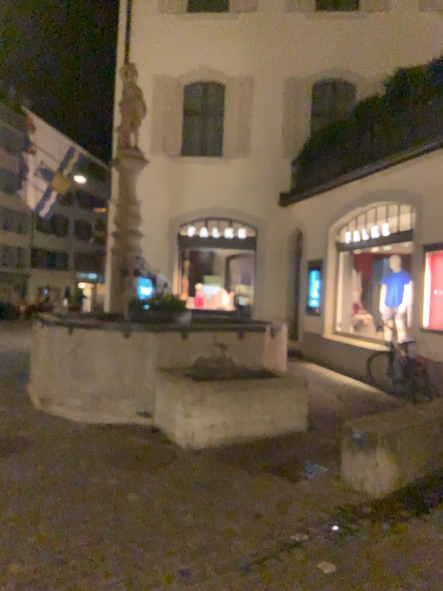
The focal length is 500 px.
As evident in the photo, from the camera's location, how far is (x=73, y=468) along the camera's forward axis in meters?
4.10

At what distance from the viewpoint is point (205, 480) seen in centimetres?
400

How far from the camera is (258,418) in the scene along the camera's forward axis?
4.99m

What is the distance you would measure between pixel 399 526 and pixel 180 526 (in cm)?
144

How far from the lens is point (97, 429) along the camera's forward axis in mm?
4926

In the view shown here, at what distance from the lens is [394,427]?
3939mm

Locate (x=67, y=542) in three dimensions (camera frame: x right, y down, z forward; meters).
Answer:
(-0.93, 1.54, 3.03)

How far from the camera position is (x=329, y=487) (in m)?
3.89

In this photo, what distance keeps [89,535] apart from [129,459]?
3.97 feet

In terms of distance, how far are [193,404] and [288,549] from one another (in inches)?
78.0

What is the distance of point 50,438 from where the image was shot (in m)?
4.66

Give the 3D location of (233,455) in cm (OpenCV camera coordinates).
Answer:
(11, 151, 455)

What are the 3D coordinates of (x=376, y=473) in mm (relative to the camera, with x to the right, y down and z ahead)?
(1170, 1385, 3758)

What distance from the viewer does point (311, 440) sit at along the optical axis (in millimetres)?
4898

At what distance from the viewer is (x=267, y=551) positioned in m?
2.96
